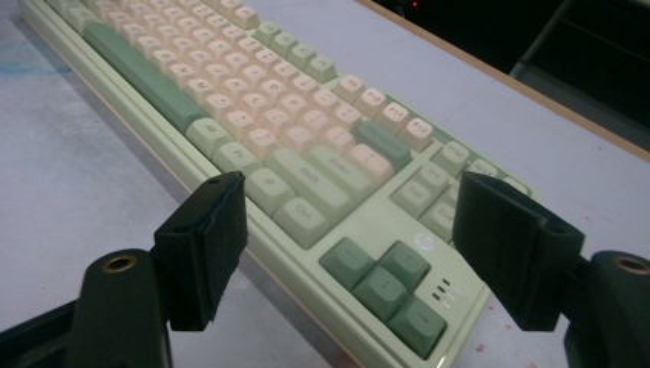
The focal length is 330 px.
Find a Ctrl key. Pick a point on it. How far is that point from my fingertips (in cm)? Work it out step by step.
Where the fingertips would meet: at (350, 203), depth ≈ 11.2 cm
Ctrl key: at (299, 218), depth ≈ 15.2 cm
Ahead = object depth − fingertip depth = 15.2 − 11.2 = 4.0 cm
Right of the fingertips ≈ -2.0 cm
Down from the fingertips ≈ 0.9 cm
Straight-line distance = √(ahead² + right² + down²) = √(4.0² + (-2.0)² + 0.9²) = 4.6 cm
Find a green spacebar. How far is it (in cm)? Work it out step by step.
Position in the image: (172, 103)
Edges: (133, 84), (152, 64)
Apparent size = √((152 − 133)² + (84 − 64)²) = 28 px
Actual size ≈ 1.7 cm
Depth = focal length × actual size ÷ apparent size = 330 × 1.7 ÷ 28 = 20.0 cm
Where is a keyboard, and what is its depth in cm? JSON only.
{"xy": [238, 100], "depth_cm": 20.5}
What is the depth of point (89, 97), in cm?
21.3
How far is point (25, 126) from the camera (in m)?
0.185
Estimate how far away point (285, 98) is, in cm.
21.0
